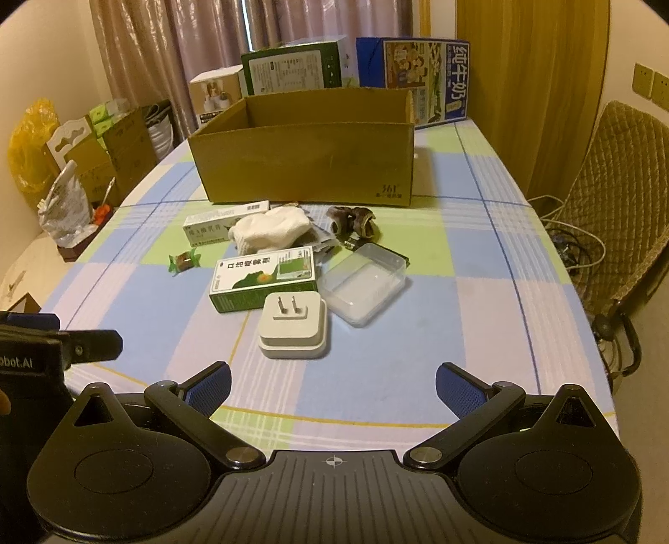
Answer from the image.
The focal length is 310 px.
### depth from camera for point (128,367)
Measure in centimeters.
roughly 29.4 cm

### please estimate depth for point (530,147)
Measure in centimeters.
roughly 76.3 cm

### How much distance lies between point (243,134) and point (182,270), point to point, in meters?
roughly 0.210 m

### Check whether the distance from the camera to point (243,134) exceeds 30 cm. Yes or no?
yes

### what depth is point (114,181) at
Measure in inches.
roughly 41.7 in

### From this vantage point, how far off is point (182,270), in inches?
roughly 15.5 in

